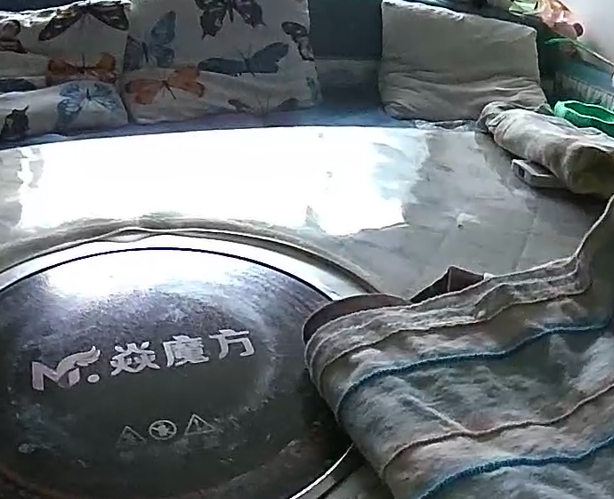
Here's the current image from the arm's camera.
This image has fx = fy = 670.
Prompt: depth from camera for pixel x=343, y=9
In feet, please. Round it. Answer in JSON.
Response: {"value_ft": 7}

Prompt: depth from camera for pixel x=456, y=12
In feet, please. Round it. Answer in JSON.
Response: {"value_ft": 7}

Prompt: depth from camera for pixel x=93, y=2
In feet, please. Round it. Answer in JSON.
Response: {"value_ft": 6}

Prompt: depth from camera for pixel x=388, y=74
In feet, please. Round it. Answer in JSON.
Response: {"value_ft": 7}

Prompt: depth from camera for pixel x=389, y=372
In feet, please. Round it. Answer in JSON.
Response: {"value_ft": 1}

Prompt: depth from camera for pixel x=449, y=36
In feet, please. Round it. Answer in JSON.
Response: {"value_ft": 7}

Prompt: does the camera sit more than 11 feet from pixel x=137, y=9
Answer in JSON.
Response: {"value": false}

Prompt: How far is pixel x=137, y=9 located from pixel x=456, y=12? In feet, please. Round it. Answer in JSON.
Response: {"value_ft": 3}

